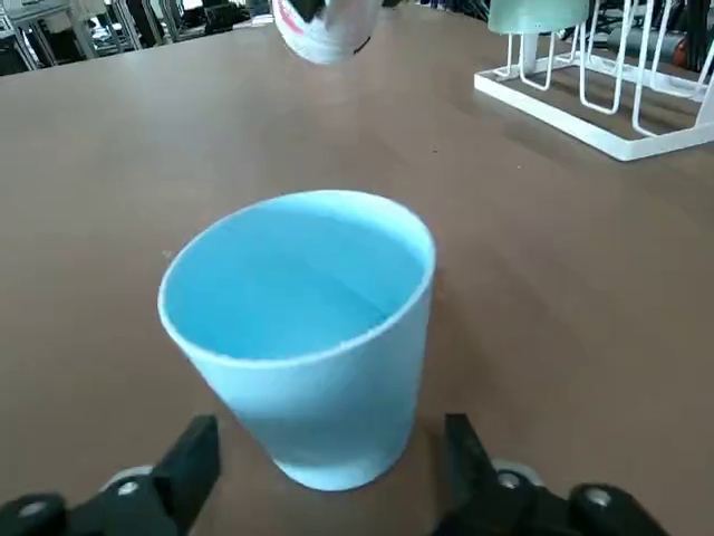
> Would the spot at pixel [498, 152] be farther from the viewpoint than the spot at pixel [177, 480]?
Yes
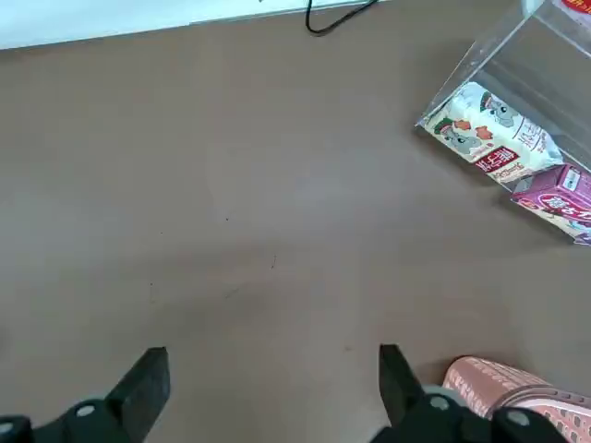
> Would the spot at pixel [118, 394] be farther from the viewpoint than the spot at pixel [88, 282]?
No
